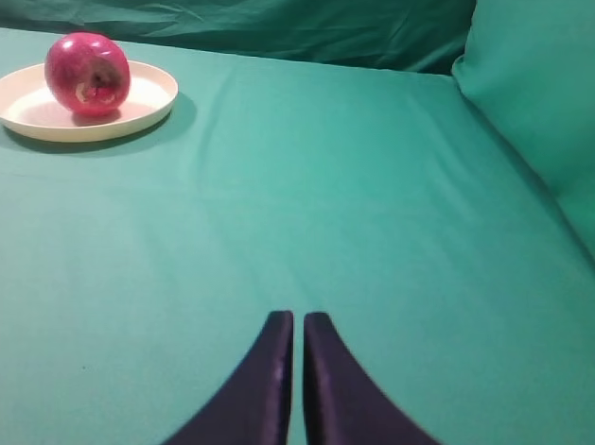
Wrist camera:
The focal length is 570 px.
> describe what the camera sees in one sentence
A round dark red object, possibly an apple or onion, sits on a pale plate on a green surface, with dark gripper fingers at the bottom edge.
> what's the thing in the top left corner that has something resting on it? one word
plate
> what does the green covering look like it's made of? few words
smooth fabric or cloth
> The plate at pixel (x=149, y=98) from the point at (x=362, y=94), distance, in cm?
~22.9 centimetres.
